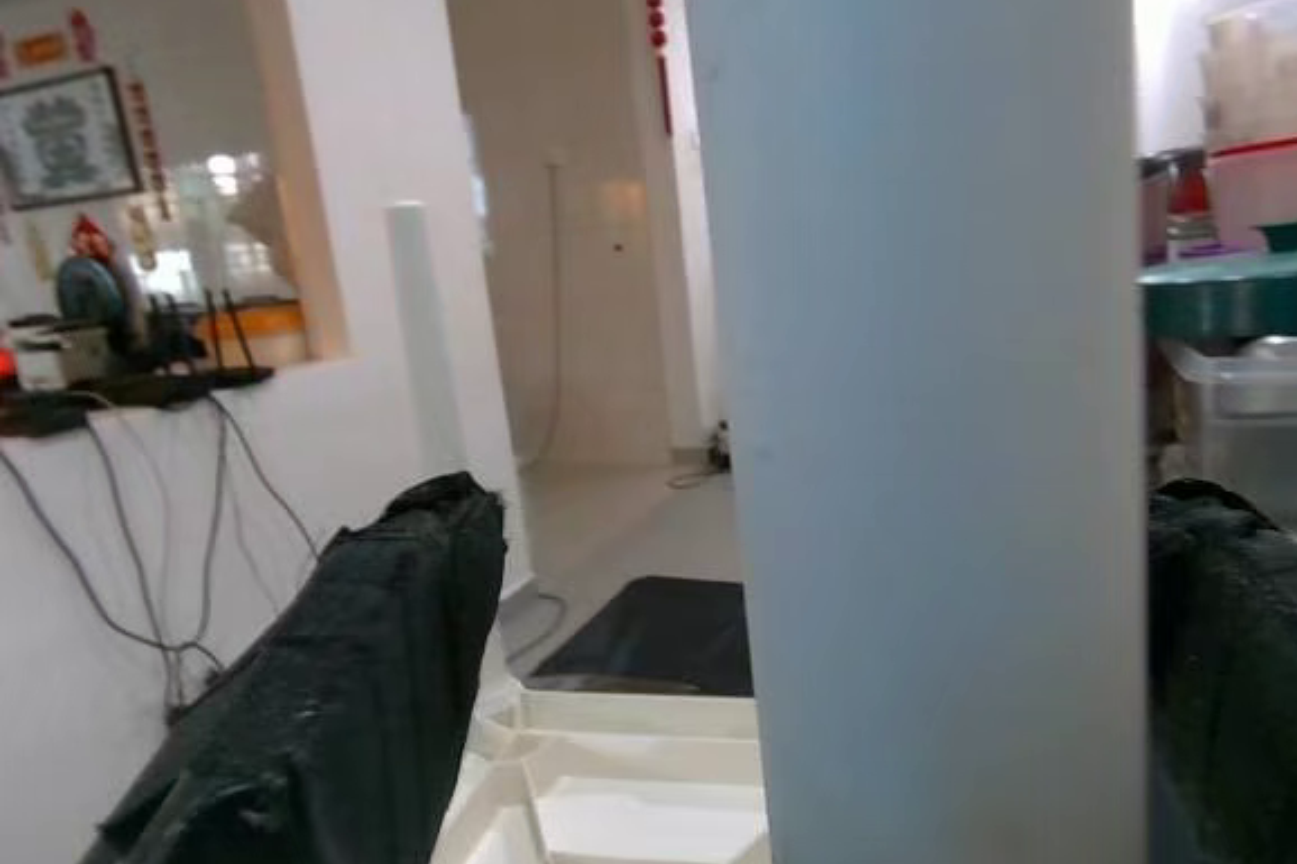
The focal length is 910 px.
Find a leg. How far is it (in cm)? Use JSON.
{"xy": [909, 440], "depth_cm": 6.7}
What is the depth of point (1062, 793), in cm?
7.3
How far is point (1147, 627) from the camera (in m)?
0.083
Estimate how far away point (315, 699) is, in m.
0.063
